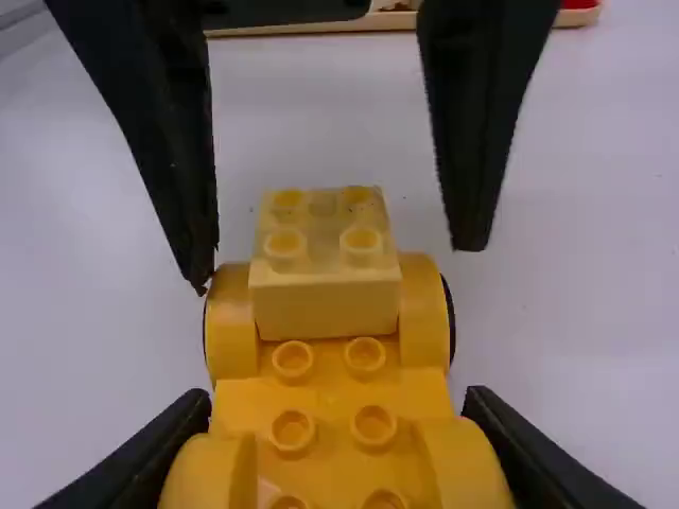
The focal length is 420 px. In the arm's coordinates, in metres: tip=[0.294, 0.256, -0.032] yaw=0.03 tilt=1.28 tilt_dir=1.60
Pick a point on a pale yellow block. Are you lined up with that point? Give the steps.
Pale yellow block: pixel (327, 305)
Spot straight below the gripper: (343, 411)
Offset right in the image ≈ -0.004 m
Offset up in the image ≈ 0.013 m
Image right, in the arm's axes = (cos(yaw), sin(yaw)) = (cos(0.03), sin(0.03)) = (1.000, 0.030)
Image up, in the arm's axes = (-sin(yaw), cos(yaw)) = (-0.030, 1.000)
Move = offset right × image right + offset up × image up = -0.004 × (1.000, 0.030) + 0.013 × (-0.030, 1.000) = (-0.004, 0.013) m
New position = tip + move = (0.294, 0.256) + (-0.004, 0.013) = (0.290, 0.269) m
Distance to move = √((-0.004)² + 0.013²) = 0.014 m
Lined up (within 0.02 m)? 0.014 < 0.02, so yes
